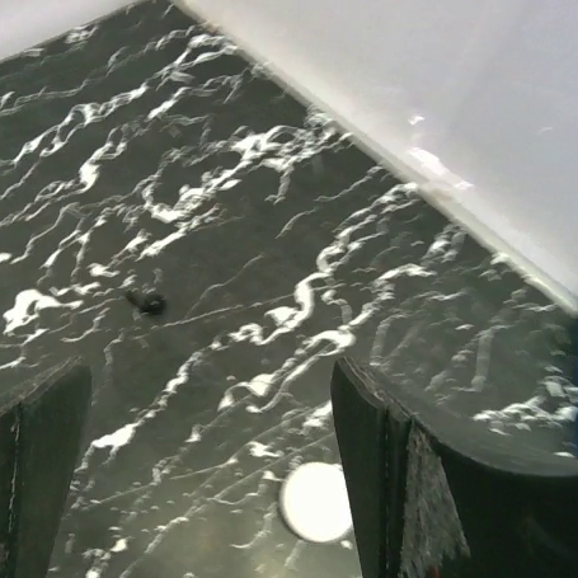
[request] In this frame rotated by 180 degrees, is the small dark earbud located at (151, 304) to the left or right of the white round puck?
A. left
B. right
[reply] B. right
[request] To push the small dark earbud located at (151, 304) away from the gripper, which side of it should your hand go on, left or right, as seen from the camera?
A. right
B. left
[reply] A. right
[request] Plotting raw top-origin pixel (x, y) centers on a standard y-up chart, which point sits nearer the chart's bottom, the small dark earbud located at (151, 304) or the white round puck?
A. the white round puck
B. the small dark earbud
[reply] B. the small dark earbud
